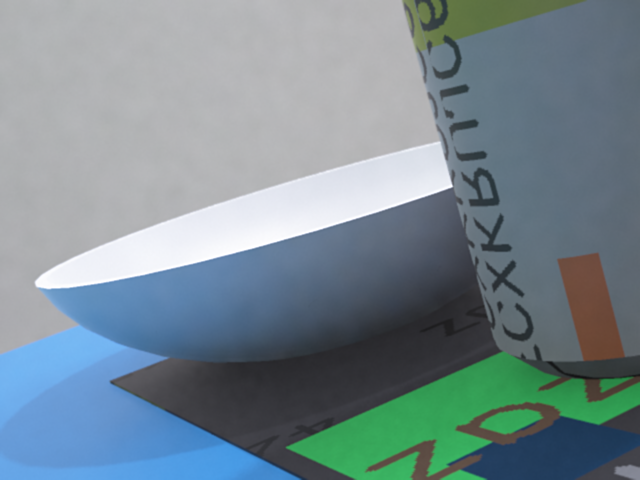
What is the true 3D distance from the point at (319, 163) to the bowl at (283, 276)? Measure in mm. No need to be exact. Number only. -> 2872
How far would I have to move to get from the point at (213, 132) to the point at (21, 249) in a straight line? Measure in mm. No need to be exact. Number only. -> 666
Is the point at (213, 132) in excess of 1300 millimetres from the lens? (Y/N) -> Y
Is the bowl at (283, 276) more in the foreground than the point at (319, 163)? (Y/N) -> Y
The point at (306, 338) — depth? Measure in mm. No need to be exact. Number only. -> 261
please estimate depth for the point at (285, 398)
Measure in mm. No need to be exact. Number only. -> 249
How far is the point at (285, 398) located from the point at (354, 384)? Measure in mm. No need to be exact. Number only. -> 17
